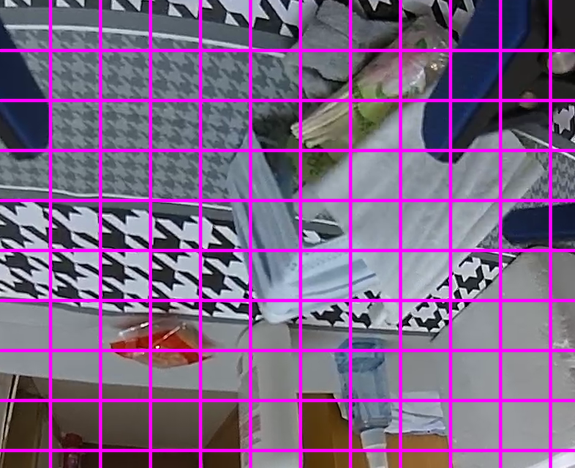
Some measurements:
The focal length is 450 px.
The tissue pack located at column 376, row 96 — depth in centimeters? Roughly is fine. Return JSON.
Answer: {"result_cm": 17}
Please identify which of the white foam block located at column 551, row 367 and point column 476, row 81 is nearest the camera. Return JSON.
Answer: {"result": "point column 476, row 81"}
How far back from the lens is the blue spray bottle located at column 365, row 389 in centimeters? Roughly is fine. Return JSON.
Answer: {"result_cm": 39}
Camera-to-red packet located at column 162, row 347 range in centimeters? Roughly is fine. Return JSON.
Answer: {"result_cm": 34}
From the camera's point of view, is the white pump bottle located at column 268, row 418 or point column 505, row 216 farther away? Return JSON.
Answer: {"result": "white pump bottle located at column 268, row 418"}
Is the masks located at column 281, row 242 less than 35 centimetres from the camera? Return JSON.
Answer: {"result": true}
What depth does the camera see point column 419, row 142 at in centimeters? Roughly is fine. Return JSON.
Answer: {"result_cm": 17}
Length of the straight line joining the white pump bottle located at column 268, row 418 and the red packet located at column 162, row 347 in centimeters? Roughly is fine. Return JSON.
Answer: {"result_cm": 10}
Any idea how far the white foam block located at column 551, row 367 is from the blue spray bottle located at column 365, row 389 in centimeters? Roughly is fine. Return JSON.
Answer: {"result_cm": 18}
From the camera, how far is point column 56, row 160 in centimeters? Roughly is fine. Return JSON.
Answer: {"result_cm": 22}
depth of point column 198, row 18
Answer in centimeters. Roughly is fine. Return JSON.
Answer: {"result_cm": 17}
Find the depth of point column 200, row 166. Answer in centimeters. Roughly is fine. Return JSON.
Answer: {"result_cm": 24}
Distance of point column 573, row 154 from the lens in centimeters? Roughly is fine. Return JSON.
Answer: {"result_cm": 25}
